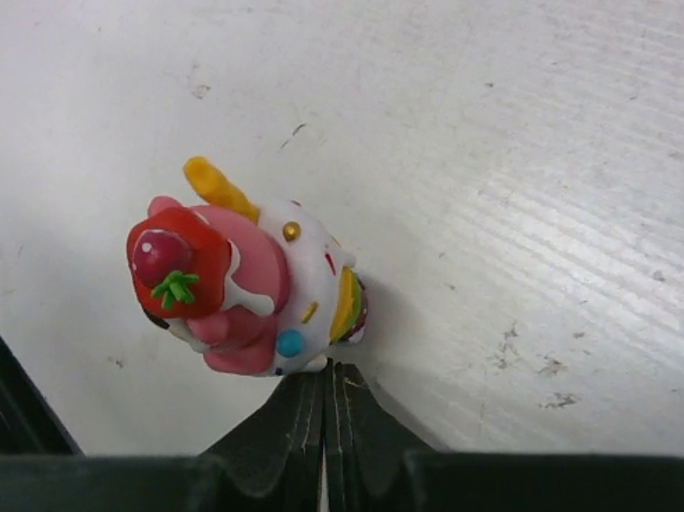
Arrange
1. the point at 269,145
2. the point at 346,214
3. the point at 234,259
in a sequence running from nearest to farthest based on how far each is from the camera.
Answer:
1. the point at 234,259
2. the point at 346,214
3. the point at 269,145

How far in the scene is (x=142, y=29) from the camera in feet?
0.785

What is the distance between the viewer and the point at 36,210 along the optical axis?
0.248 m

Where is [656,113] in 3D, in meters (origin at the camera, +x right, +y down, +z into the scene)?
(0.073, -0.033, 0.129)

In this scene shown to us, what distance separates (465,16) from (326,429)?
124 millimetres

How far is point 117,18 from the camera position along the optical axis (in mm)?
252

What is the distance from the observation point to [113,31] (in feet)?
0.822

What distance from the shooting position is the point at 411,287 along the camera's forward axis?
14.9 centimetres

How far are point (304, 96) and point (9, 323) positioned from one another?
0.168m

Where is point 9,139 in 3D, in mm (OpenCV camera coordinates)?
(-169, -59, 276)

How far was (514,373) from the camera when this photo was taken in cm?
13.0

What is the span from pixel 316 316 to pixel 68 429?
0.474 feet

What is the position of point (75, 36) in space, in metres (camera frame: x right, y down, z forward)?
(-0.129, -0.106, 0.266)

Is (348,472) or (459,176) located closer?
(348,472)

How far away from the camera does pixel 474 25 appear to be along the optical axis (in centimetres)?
15.9

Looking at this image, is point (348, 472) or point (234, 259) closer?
point (348, 472)

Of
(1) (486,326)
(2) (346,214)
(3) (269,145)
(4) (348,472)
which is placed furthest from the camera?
(3) (269,145)

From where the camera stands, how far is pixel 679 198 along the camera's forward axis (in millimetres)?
123

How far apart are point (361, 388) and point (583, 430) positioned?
50 mm

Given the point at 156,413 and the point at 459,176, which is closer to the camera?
the point at 459,176

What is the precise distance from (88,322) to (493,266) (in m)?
0.158

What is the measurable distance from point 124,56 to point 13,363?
0.143 m

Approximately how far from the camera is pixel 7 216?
259 millimetres
